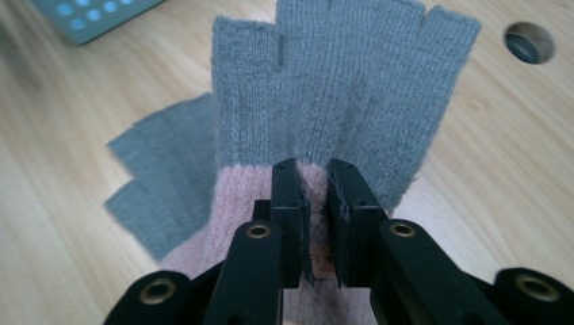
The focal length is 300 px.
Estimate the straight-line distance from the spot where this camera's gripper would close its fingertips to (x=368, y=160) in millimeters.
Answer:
26

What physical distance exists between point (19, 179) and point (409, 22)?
289 millimetres

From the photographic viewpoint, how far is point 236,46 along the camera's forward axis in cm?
11.8

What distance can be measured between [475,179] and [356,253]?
0.218 metres

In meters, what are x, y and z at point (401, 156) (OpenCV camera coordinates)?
(0.047, -0.002, 0.119)

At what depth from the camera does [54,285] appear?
8.10 inches

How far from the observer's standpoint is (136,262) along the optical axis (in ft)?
0.696

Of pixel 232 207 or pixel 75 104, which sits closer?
pixel 232 207

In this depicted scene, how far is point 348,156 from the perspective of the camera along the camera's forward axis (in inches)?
4.55

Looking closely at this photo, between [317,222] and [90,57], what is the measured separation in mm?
272

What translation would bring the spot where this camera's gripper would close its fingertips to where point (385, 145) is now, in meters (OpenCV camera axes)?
(0.031, -0.013, 0.007)

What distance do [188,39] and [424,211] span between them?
0.254m

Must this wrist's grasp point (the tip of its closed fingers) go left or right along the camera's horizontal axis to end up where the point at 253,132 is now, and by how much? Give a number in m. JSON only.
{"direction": "left", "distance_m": 0.021}

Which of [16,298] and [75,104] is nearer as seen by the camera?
[16,298]

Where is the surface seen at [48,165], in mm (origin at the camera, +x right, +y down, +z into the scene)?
(-188, 3, 231)

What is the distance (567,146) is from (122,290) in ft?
1.247

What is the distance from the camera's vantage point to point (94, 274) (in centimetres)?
20.9

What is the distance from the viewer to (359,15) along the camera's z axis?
0.427 ft

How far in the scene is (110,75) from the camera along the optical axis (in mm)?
257

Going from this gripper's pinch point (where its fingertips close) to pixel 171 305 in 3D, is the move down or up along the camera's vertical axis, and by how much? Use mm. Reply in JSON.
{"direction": "down", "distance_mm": 19}

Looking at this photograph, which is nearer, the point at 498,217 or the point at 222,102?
the point at 222,102

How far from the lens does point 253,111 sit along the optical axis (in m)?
0.114

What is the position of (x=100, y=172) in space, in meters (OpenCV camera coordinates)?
(-0.146, 0.008, 0.230)

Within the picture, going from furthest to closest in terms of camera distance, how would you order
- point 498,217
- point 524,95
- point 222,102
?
point 524,95 → point 498,217 → point 222,102

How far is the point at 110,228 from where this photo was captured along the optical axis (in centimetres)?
21.8

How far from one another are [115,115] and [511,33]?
1.239 ft

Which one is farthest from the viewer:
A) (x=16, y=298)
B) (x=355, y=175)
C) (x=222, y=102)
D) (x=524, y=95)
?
(x=524, y=95)
